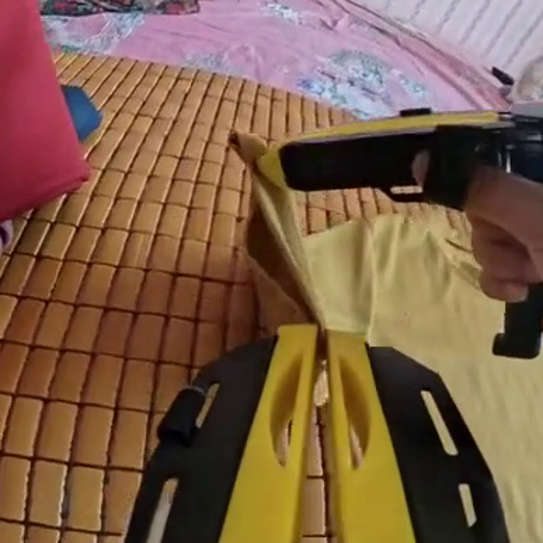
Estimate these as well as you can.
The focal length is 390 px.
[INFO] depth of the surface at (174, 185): 391 mm
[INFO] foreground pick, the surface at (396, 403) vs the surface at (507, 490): the surface at (396, 403)
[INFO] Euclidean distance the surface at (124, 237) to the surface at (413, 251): 305 mm
